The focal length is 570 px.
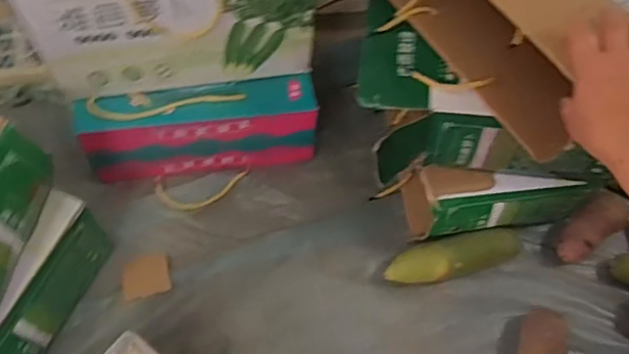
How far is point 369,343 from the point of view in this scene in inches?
31.43

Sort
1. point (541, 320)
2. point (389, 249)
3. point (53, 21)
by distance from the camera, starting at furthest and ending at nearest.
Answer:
point (389, 249) > point (541, 320) > point (53, 21)

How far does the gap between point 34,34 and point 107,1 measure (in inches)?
3.92

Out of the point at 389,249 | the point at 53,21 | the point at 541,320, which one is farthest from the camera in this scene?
the point at 389,249

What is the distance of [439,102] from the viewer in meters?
0.685

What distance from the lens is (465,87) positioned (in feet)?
2.269

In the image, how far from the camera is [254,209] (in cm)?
92.1

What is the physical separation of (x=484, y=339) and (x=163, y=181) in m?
0.544

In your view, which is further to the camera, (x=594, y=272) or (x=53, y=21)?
(x=594, y=272)

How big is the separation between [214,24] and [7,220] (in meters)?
0.338

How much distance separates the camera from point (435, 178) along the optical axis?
78.9 cm

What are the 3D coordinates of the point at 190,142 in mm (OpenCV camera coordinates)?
(-178, -49, 811)

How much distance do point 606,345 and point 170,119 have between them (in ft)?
2.340

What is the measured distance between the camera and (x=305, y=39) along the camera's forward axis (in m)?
0.789

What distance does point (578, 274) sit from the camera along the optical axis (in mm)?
885

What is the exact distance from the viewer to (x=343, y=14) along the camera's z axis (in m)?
0.985

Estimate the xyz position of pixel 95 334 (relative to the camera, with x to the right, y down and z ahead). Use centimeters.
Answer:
(-29.8, 21.3, 76.9)

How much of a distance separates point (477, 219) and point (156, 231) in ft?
1.559

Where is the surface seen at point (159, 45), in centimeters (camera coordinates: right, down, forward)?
(-20.3, -17.3, 74.5)

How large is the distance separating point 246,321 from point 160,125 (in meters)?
0.301

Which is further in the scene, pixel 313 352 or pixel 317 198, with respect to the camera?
pixel 317 198

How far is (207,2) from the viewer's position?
2.294ft

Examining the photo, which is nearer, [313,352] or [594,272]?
[313,352]
